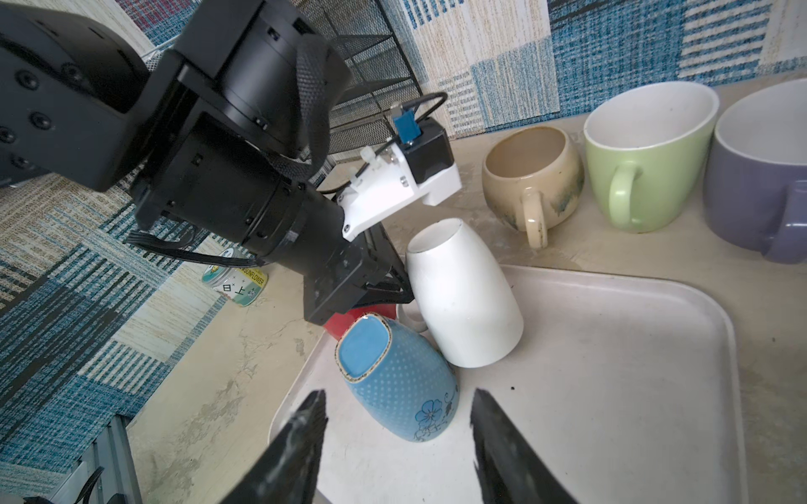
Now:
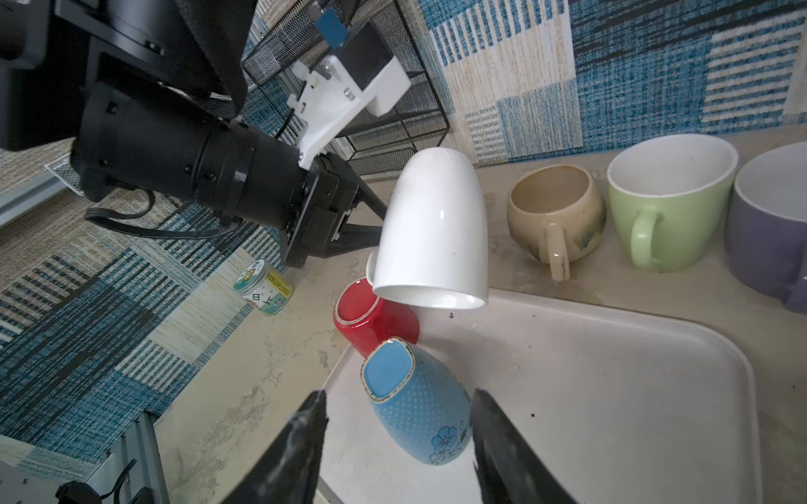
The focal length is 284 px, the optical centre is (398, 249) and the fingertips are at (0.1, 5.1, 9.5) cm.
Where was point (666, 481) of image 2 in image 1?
[647, 448]
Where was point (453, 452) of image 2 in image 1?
[439, 427]
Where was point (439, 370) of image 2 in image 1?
[418, 342]
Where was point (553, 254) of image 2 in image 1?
[529, 219]
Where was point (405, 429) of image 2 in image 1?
[386, 407]
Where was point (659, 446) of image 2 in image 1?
[640, 412]
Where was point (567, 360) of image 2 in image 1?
[547, 329]
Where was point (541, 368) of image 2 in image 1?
[522, 340]
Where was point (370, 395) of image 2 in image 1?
[346, 375]
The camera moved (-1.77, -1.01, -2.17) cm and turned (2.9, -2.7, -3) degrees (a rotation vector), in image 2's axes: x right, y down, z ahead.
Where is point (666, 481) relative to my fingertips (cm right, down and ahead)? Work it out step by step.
In image 1: (647, 448)
Lens distortion: small, but non-square pixels can throw off triangulation
Estimated depth ≈ 19.6 cm
Right of the camera ≈ 18.6 cm
Down from the camera ≈ 15.0 cm
Offset = (right, down, depth) - fingertips = (18.6, 15.0, 19.6) - (0.1, 5.1, 9.5) = (18.5, 9.9, 10.1) cm
Would closing now pinch that exact spot? no
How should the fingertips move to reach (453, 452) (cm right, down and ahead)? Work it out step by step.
In image 1: (439, 427)
Lens distortion: small
Without the rotation = (439, 427) rotated by (-2.9, 2.7, 3) degrees = (444, 451)
Parallax in x = 444 - 453 = -9 px, too small to triangulate
Estimated depth ≈ 26.1 cm
Right of the camera ≈ 5.1 cm
Down from the camera ≈ 17.5 cm
Offset = (right, down, depth) - fingertips = (5.1, 17.5, 26.1) - (0.1, 5.1, 9.5) = (5.0, 12.4, 16.6) cm
Would closing now pinch that exact spot? no
